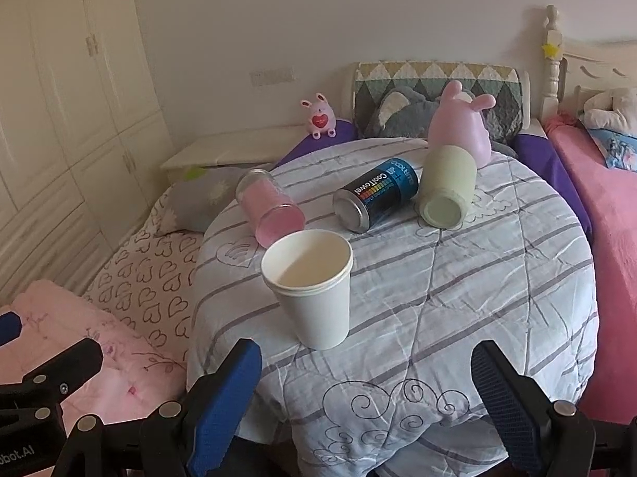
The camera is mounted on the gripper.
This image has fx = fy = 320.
Q: Would pulling the white paper cup near (313, 285) toward the pale green tumbler near (447, 189) mean dragging it to the left in the image?
A: no
Q: With a gradient filter shading the lower part of the frame, which of the dark blue metal can near (375, 194) or the white paper cup near (313, 285) receives heavier shading?
A: the white paper cup
Q: If only the left half of the picture were kept, would the pale green tumbler near (447, 189) be cropped out?
A: yes
Q: If the arm drove the camera straight at either of the dark blue metal can near (375, 194) or the white paper cup near (313, 285) at the same speed, which would leave more time to stop before impact?
A: the dark blue metal can
